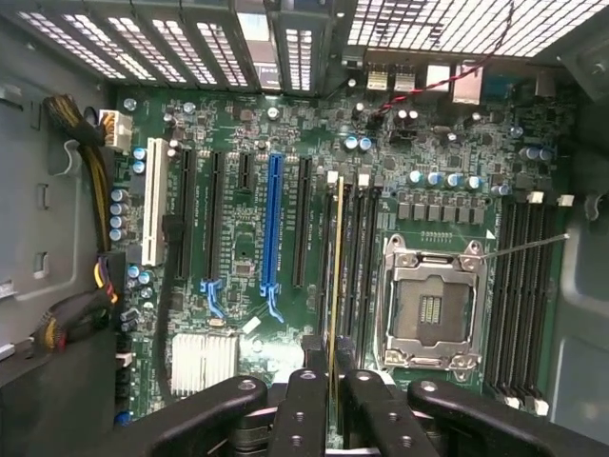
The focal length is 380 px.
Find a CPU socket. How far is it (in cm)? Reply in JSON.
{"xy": [432, 292], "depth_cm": 26.7}
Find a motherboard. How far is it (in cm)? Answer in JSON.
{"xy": [392, 268], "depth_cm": 26.6}
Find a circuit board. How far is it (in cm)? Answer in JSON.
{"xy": [252, 147], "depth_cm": 26.5}
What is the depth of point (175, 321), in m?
0.27
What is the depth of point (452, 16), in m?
0.18
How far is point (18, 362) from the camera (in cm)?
18.1
